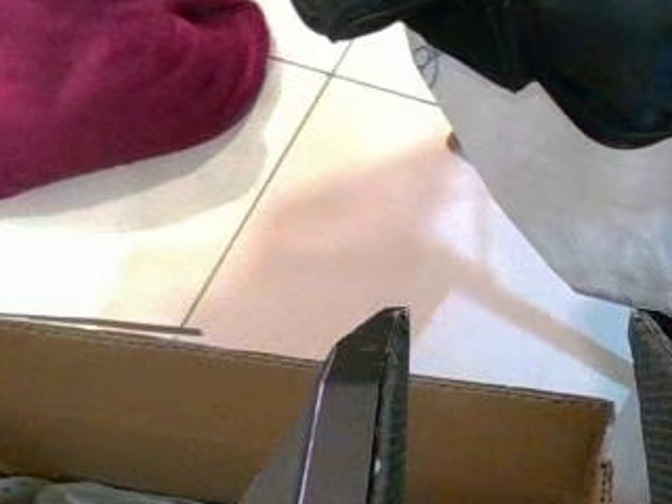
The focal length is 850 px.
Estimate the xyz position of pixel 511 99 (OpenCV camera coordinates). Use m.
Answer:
(0.117, -0.102, 0.556)

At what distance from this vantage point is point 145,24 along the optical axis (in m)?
0.879

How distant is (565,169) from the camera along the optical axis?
1.810ft

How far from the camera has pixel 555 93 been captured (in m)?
0.442

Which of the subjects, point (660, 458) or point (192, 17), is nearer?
point (660, 458)

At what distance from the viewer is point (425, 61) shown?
62.1cm

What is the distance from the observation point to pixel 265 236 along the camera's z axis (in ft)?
2.943

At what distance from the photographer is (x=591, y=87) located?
16.44 inches

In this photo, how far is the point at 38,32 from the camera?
0.868 metres

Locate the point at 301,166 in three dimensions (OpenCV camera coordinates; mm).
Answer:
(-34, -93, 935)

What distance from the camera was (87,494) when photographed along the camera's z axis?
596 millimetres

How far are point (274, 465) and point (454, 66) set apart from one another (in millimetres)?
534

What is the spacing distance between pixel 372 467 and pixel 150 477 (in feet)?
1.686

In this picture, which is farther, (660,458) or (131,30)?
(131,30)

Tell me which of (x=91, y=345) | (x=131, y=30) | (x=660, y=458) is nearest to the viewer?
(x=660, y=458)

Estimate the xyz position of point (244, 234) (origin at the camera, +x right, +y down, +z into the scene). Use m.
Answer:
(-0.090, -0.020, 0.902)

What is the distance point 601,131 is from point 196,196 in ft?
1.898

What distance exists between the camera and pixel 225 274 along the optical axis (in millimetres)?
881

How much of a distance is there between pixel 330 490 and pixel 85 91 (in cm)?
85.4

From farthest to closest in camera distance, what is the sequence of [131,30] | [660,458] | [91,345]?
[131,30]
[91,345]
[660,458]

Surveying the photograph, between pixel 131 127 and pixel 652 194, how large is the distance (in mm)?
582

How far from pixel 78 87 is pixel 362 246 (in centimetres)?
31.9
